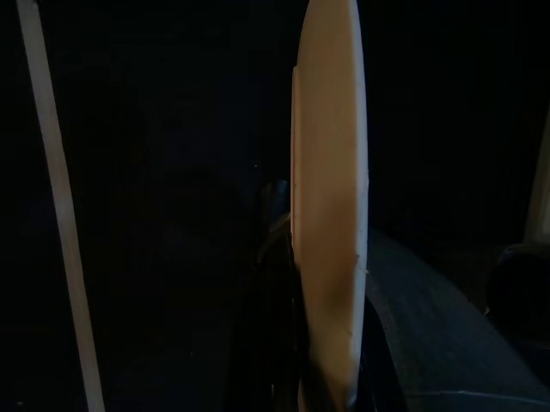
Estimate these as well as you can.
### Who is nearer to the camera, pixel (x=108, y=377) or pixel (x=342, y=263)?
pixel (x=342, y=263)

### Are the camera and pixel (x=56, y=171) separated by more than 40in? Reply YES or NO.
NO

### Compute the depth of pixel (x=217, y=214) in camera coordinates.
roughly 27in

